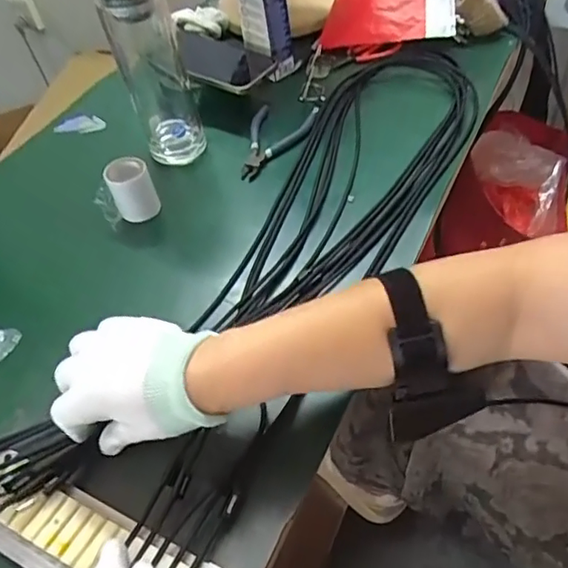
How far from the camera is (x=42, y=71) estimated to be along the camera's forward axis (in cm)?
175.4

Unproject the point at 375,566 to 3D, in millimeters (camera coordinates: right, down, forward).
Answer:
(183, 564, 1032)

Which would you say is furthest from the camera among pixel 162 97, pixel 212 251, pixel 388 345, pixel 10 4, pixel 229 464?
pixel 10 4

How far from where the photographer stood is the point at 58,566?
355 millimetres

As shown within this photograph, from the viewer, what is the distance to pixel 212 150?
25.78 inches

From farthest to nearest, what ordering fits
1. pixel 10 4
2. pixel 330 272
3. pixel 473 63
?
pixel 10 4 > pixel 473 63 > pixel 330 272

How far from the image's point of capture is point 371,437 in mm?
529

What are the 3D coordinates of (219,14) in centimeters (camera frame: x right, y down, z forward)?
(-8.8, -38.5, 80.9)

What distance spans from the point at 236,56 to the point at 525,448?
0.563 m

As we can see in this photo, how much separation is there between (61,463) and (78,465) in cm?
1.2

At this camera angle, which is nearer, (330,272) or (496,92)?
(330,272)

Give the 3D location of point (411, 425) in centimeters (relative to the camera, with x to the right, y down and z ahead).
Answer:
(8.6, 9.5, 34.9)

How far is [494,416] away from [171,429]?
225 millimetres

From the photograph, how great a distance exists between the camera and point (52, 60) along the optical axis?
67.68 inches

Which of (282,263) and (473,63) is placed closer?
(282,263)

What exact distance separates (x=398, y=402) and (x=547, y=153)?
2.239 ft

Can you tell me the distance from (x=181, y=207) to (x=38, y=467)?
29.7 centimetres

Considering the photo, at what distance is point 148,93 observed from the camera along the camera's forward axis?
0.631 m

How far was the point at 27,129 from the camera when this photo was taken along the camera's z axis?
1687 mm

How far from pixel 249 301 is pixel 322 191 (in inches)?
6.82

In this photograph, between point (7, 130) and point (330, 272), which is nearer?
point (330, 272)

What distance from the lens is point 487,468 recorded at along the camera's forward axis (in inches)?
15.06

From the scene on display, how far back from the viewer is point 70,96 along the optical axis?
155.5 cm
